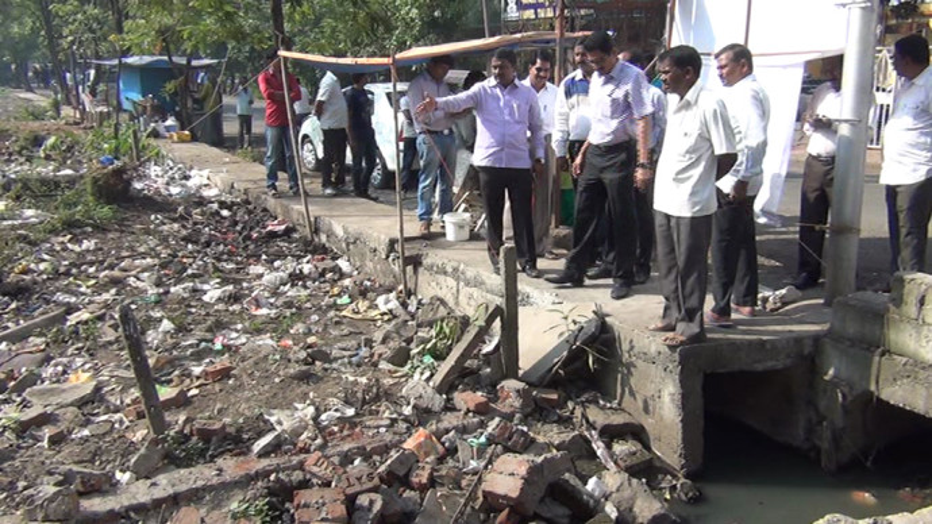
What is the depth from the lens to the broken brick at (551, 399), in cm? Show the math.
Edge pixels: (533, 395), (565, 399)
Actual span parallel to the image plane ≈ 19.7 cm
Span in pixels = √((565 − 533)² + (399 − 395)²) = 32 px
Focal length ≈ 800 px
Distance from the camera = focal length × actual span / span in pixels = 800 × 19.7 / 32 = 492.5 cm
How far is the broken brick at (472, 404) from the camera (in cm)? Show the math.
Edge pixels: (452, 397), (490, 406)
Actual span parallel to the image plane ≈ 23.2 cm
Span in pixels = √((490 − 452)² + (406 − 397)²) = 39 px
Distance from the camera = focal length × actual span / span in pixels = 800 × 23.2 / 39 = 475.9 cm
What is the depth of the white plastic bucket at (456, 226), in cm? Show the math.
Edge pixels: (458, 211), (458, 241)
Actual span parallel to the image plane ≈ 26.3 cm
Span in pixels = 241 − 211 = 30 px
Distance from the camera = focal length × actual span / span in pixels = 800 × 26.3 / 30 = 701.3 cm
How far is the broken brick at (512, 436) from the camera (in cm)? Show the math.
Edge pixels: (488, 426), (530, 444)
Actual span parallel to the image plane ≈ 26.0 cm
Span in pixels = √((530 − 488)² + (444 − 426)²) = 46 px
Distance from the camera = focal length × actual span / span in pixels = 800 × 26.0 / 46 = 452.2 cm
